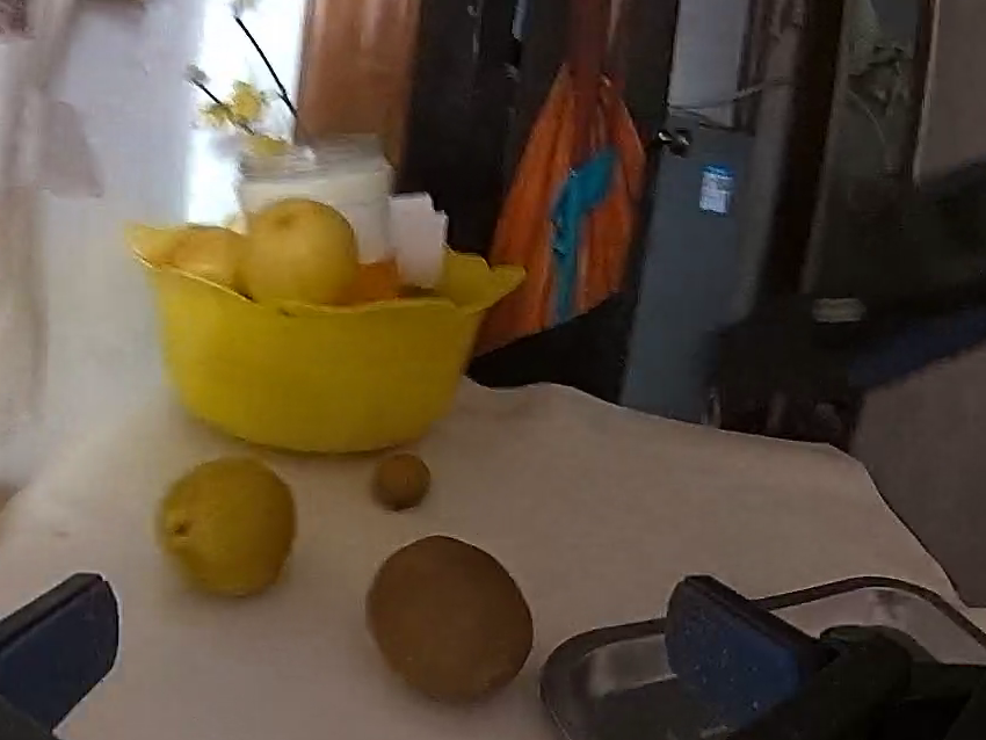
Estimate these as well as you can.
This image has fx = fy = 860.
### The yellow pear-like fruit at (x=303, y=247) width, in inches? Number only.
2.0

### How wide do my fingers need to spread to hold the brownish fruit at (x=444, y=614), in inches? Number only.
2.0

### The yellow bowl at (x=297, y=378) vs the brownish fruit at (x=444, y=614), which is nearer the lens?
brownish fruit

